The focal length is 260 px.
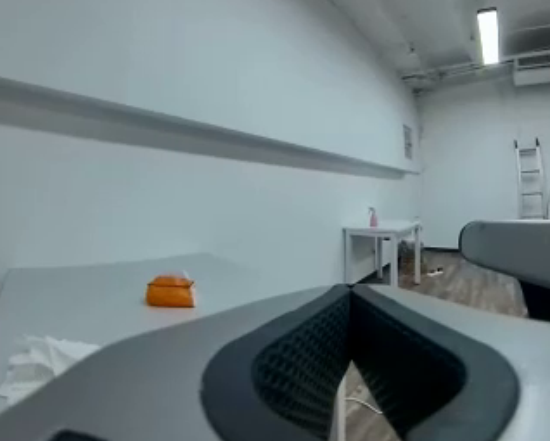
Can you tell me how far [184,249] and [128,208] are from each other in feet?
1.243

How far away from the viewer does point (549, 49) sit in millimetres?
1622

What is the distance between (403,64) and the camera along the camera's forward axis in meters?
2.886

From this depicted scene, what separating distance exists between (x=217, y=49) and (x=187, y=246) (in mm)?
1147

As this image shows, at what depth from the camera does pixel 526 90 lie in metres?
2.343

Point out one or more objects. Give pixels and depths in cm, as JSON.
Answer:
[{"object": "orange box", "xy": [172, 293], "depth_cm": 82.6}]

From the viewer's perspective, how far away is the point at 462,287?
2.264 metres

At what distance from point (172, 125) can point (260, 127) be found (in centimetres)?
53.3

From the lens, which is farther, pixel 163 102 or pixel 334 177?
pixel 334 177

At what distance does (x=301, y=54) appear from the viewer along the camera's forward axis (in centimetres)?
178.1

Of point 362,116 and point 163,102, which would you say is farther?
point 362,116

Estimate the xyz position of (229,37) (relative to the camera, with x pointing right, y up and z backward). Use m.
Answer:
(-0.339, 1.085, -1.367)

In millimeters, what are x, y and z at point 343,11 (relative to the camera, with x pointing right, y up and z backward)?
(603, 2158, -2070)

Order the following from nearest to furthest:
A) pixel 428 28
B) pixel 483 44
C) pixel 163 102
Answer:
1. pixel 163 102
2. pixel 483 44
3. pixel 428 28

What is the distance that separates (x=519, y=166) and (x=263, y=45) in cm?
379.2

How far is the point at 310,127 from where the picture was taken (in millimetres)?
1928

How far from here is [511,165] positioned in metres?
2.735

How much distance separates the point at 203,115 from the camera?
1.359 meters
